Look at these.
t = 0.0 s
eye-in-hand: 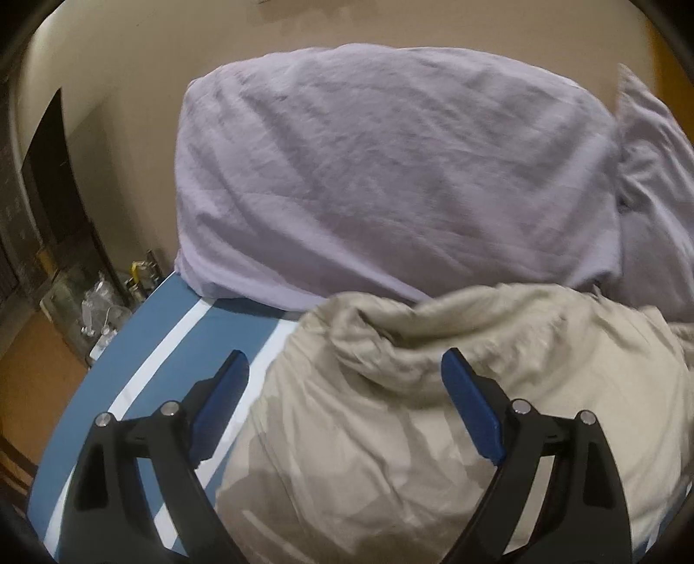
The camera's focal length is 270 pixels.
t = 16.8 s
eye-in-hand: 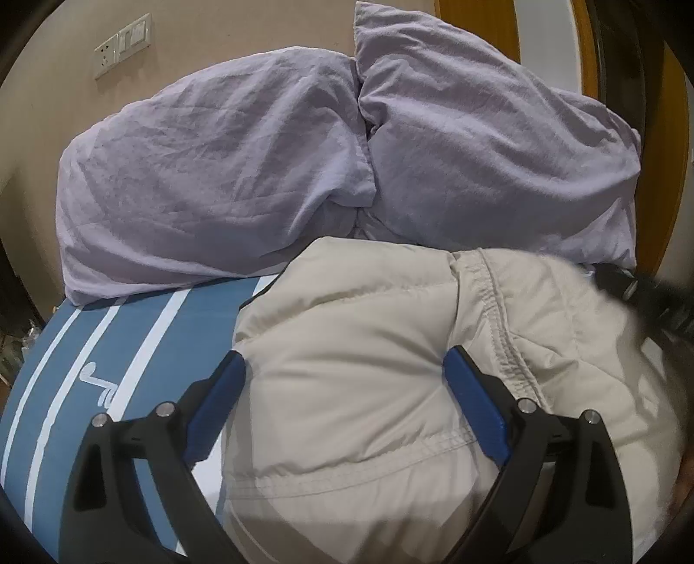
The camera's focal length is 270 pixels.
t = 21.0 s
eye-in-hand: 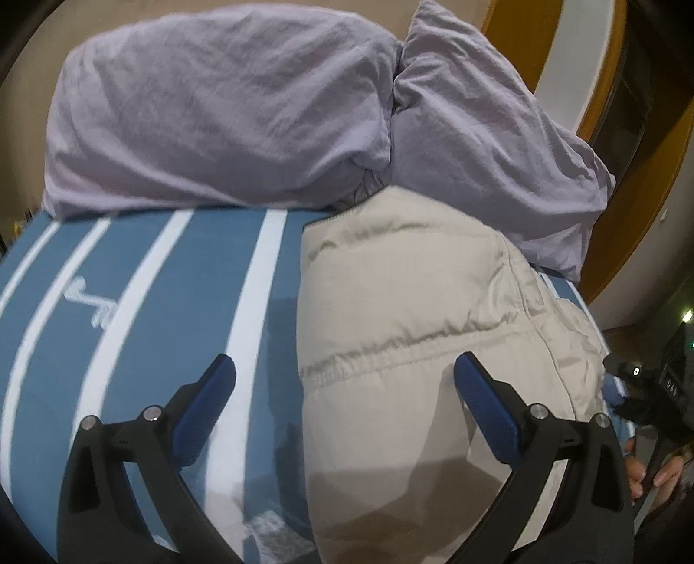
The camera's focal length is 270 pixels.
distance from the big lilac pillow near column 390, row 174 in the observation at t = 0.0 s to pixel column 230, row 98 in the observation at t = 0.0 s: 22.2 cm.
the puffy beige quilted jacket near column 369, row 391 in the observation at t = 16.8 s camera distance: 9.7 cm.
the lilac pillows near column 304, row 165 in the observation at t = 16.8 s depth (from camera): 29.4 cm.
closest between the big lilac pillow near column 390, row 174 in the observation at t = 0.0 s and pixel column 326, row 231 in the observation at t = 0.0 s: The big lilac pillow near column 390, row 174 in the observation at t = 0.0 s.
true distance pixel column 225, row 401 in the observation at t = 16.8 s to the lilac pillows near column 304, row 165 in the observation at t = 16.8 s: 27.9 cm.
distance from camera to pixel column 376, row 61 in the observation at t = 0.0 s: 19.0 cm.
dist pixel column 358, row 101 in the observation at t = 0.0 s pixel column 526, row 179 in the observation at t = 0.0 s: 17.3 cm.
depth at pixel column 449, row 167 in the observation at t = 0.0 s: 20.6 cm.
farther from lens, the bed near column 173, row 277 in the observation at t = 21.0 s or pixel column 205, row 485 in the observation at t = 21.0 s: The bed near column 173, row 277 in the observation at t = 21.0 s.
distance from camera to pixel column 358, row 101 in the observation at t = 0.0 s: 20.3 cm.
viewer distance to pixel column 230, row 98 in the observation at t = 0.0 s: 24.4 cm.
